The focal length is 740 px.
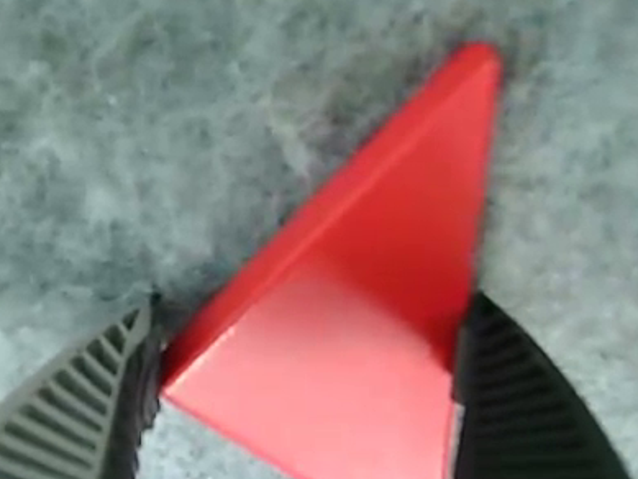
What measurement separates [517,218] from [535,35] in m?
0.027

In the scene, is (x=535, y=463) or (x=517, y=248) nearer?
(x=535, y=463)

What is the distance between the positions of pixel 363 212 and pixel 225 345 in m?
0.027

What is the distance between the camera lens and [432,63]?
3.82 inches

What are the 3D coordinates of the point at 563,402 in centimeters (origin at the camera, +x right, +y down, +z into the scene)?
(3.0, 2.0, 9.6)

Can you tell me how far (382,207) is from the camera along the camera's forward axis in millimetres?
98

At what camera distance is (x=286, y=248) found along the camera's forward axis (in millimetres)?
101

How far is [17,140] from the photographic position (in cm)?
9.3

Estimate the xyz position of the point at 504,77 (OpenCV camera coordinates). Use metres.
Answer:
(0.024, -0.021, 0.100)

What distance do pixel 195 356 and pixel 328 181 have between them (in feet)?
0.101

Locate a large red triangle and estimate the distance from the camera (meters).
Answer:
(366,314), 0.105 meters

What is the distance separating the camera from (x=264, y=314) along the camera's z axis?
10.2 cm

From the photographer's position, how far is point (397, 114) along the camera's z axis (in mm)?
99

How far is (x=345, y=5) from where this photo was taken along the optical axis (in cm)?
9.1

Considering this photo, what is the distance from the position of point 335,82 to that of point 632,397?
80mm

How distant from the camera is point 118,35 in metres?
0.088
